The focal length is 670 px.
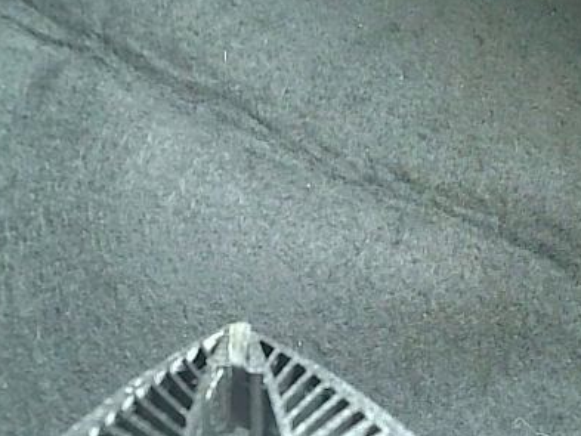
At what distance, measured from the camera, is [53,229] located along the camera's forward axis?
0.16m

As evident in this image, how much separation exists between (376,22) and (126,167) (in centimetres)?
9.3

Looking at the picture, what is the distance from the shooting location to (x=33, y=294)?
0.15 m

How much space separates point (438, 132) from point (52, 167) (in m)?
0.11

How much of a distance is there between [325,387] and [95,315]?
7.0cm

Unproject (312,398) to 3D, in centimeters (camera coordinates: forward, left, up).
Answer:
(10.5, -0.4, -2.9)

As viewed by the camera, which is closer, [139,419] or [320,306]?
[139,419]

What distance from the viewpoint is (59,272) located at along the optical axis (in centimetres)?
15.5

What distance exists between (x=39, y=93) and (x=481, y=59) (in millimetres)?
135

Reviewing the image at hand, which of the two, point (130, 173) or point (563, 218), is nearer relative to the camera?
point (130, 173)

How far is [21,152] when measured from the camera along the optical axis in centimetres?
16.3

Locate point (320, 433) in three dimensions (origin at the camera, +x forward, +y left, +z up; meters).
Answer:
(0.098, -0.004, -0.032)

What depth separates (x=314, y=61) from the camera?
0.20m

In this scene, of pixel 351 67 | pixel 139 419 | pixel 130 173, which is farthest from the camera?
pixel 351 67

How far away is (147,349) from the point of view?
0.15 meters

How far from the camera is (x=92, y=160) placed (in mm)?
168

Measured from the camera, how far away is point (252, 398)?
114 mm

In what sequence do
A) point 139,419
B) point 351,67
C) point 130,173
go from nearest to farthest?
point 139,419
point 130,173
point 351,67

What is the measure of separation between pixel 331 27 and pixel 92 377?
0.401 feet

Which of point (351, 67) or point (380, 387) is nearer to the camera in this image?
point (380, 387)

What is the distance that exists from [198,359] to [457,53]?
14.4cm

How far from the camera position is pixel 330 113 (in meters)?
0.19

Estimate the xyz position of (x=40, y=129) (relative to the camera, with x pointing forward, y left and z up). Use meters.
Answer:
(0.167, 0.061, 0.022)
